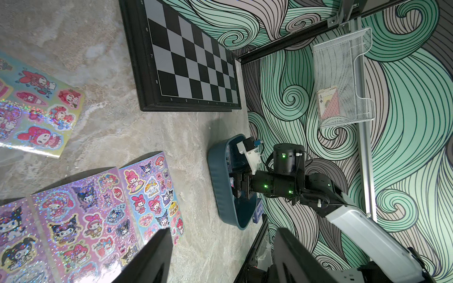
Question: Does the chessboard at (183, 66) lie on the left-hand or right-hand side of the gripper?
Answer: Left.

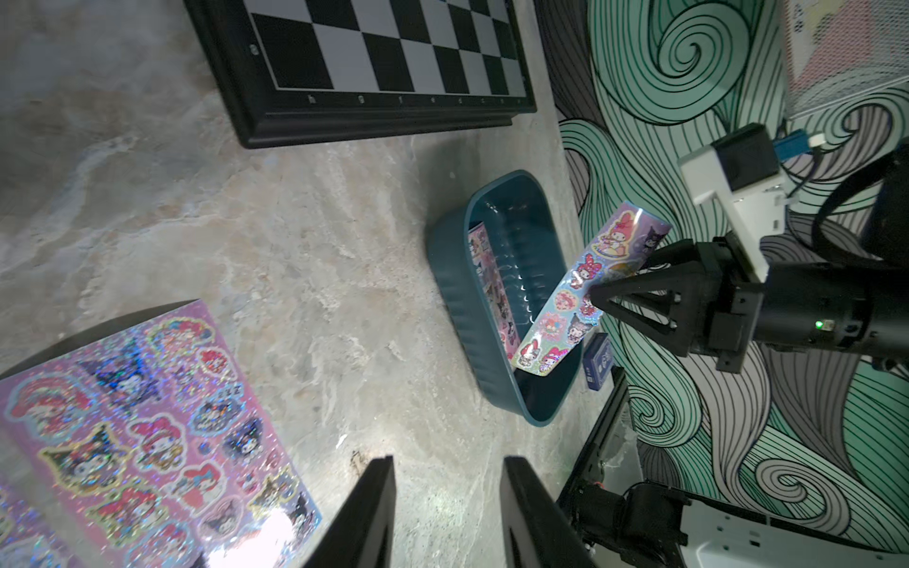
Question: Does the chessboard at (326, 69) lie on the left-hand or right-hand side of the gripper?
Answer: Left.

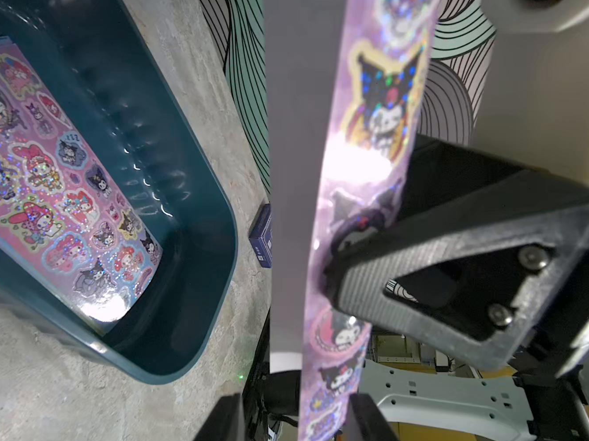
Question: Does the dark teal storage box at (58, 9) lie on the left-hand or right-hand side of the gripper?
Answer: Left.

